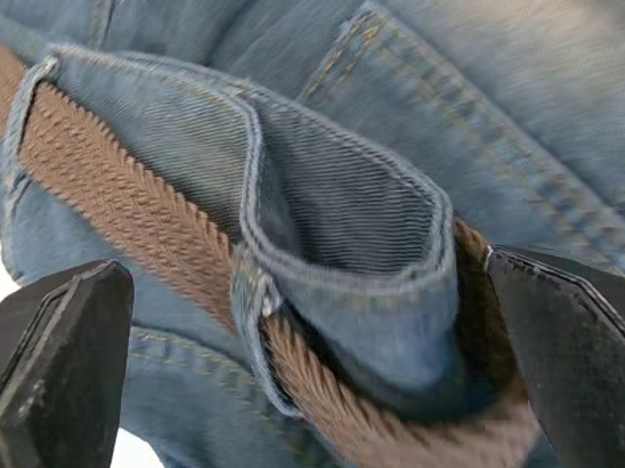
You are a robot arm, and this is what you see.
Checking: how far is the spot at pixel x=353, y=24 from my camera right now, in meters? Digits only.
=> 0.152
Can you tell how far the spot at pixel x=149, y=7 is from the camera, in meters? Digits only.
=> 0.201
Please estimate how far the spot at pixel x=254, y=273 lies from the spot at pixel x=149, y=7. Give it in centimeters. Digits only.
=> 15.0
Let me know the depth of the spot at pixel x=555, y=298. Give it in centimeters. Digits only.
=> 8.2
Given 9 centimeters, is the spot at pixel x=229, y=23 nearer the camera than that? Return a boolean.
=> false
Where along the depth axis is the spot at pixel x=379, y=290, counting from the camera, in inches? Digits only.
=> 3.5
